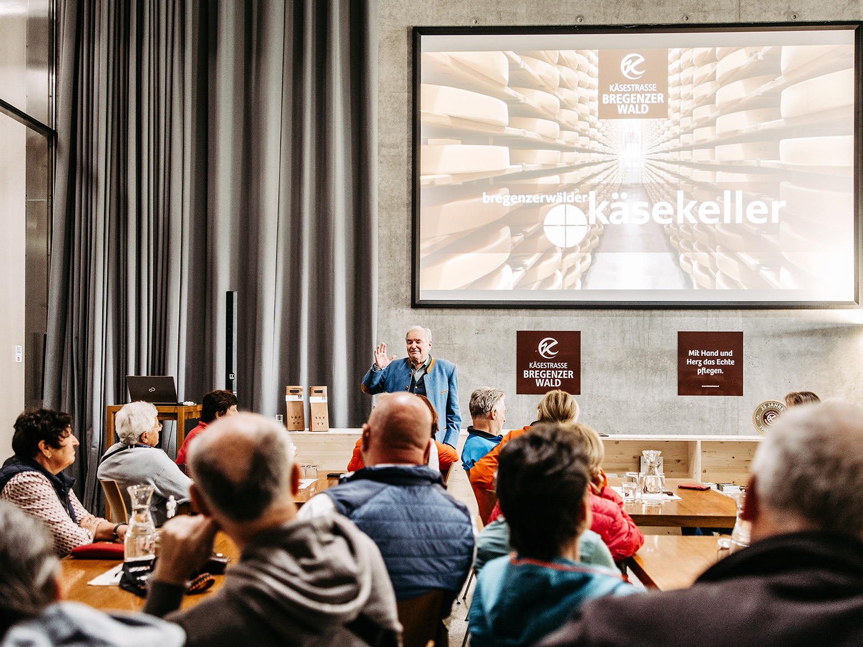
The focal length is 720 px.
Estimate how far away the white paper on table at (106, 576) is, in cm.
215.6
